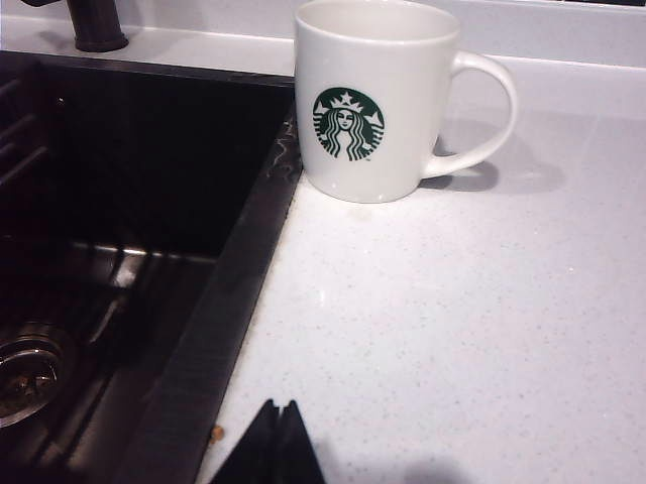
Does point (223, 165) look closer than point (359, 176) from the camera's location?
No

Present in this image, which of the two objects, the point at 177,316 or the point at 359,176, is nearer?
the point at 359,176

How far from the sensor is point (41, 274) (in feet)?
1.609

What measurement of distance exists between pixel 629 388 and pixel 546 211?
4.61 inches

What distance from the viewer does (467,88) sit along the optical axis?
0.412 meters

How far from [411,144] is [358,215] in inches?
1.89

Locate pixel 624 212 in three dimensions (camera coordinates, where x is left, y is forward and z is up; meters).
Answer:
(-0.173, 0.271, 0.017)

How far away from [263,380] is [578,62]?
471 mm

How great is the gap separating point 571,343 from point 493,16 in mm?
376

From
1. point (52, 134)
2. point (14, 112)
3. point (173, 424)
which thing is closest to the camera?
point (173, 424)

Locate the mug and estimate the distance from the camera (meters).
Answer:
(369, 100), 0.224 meters

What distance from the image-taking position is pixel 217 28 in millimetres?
496

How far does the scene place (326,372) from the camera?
17.9 cm

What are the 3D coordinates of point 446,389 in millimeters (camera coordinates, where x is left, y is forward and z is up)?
(-45, 175, -57)

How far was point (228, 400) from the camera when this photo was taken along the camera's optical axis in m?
0.168

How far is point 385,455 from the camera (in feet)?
0.509

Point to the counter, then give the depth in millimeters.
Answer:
(474, 334), 196 millimeters

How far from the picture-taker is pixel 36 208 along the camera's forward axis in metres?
0.498

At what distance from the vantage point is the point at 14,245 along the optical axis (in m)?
0.520
